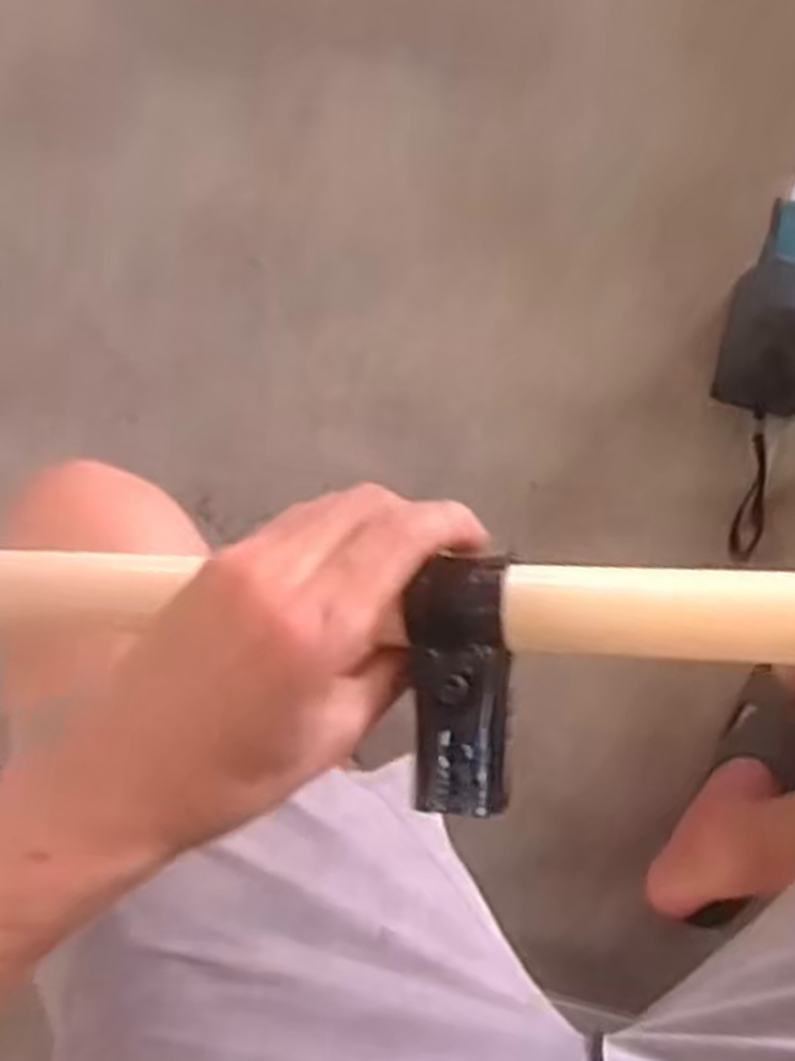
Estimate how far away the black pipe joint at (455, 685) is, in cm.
36.8
